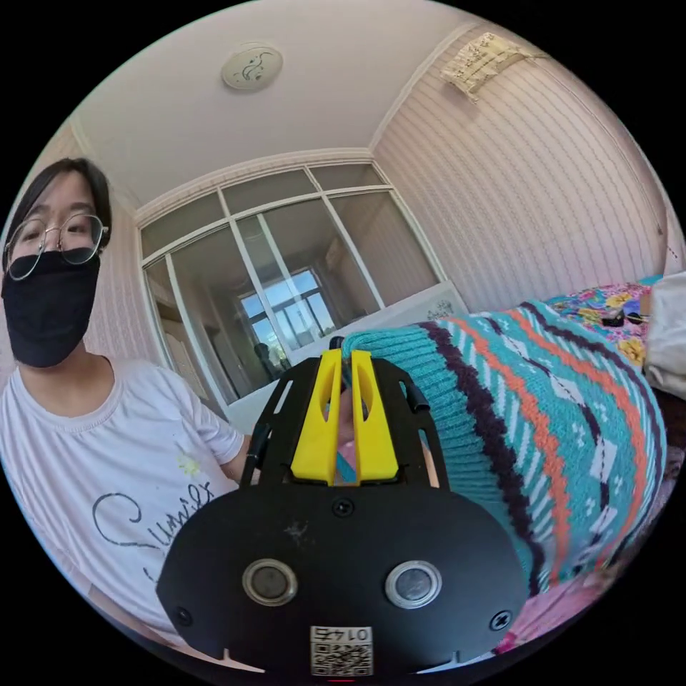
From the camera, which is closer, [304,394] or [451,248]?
[304,394]

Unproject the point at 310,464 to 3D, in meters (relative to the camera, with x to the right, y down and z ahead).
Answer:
(-0.012, 0.038, 0.061)

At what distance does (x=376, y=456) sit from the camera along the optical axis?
0.207 ft

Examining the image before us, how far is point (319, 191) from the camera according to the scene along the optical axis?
5.736 feet

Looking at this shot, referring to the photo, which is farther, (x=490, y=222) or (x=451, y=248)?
(x=451, y=248)

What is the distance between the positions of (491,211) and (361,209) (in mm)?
1356

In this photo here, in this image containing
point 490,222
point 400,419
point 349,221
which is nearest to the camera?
point 400,419

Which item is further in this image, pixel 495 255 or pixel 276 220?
pixel 276 220

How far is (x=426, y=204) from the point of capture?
1.665 m

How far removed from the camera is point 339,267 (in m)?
1.882

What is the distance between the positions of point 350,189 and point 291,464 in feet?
8.376

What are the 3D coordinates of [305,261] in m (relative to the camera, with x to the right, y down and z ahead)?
(-0.380, -0.859, 1.799)

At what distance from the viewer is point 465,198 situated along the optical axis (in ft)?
4.211

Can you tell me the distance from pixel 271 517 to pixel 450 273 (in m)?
2.337

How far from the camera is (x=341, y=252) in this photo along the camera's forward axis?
6.212ft

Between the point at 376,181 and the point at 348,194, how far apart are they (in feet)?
1.567

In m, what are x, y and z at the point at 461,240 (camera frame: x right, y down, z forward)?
(1.127, -1.060, 1.570)

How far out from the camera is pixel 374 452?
0.064 m

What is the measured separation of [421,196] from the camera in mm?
1638

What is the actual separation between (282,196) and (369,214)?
0.970m

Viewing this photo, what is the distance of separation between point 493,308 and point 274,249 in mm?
2184

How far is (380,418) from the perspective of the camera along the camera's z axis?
76 millimetres

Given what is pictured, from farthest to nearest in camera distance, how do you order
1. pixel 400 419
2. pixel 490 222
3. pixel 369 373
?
pixel 490 222 > pixel 369 373 > pixel 400 419
